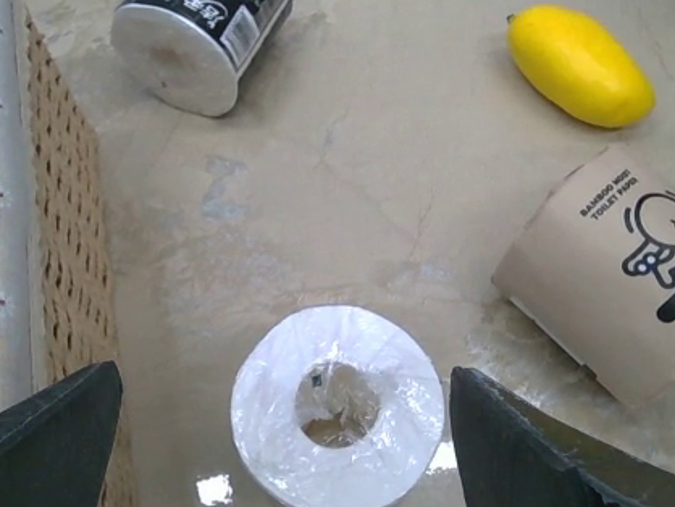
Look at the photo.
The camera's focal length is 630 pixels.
In image coordinates, the gripper lies on the following side of the tan roll at pixel (638, 275): left.
Compared with the tan roll at pixel (638, 275), the black roll at pixel (204, 8) sits to the left in the photo.
For the black roll at pixel (204, 8) to get to the yellow fruit at pixel (578, 62), it must be dragged across the image to the right.
Sliding the tan roll at pixel (638, 275) over to the black roll at pixel (204, 8) would move it in the image in this vertical direction: up.
The answer for where the yellow fruit at pixel (578, 62) is vertically in the image relative to the tan roll at pixel (638, 275) is up.
